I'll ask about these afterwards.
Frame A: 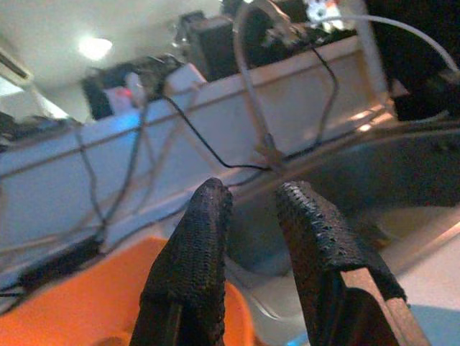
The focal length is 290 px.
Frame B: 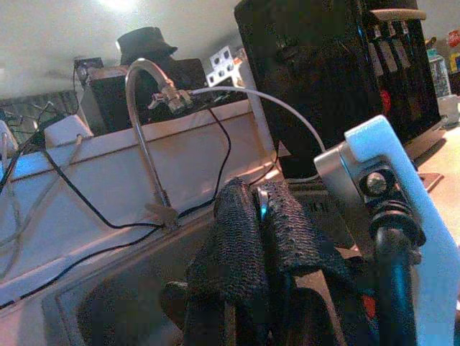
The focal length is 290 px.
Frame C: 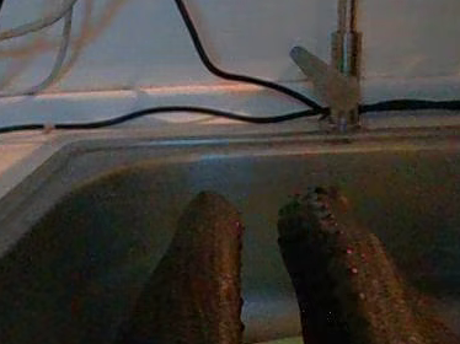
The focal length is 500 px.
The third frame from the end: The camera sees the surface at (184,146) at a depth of 63.0cm.
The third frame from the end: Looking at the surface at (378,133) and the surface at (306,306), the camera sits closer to the surface at (306,306).
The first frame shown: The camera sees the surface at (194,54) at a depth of 77.7cm.
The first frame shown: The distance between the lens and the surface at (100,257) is 52.1cm.
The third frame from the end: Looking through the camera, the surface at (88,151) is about 55.3cm away.
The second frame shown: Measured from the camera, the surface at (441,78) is 96.9cm away.
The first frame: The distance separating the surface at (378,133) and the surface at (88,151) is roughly 62.2cm.
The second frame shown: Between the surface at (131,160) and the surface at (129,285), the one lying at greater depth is the surface at (131,160).
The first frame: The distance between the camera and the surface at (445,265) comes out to 21.4cm.
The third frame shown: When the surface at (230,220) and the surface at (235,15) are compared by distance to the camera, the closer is the surface at (230,220).
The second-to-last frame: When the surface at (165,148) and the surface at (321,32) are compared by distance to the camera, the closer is the surface at (321,32).
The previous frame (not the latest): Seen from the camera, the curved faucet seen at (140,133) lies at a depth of 59.2cm.
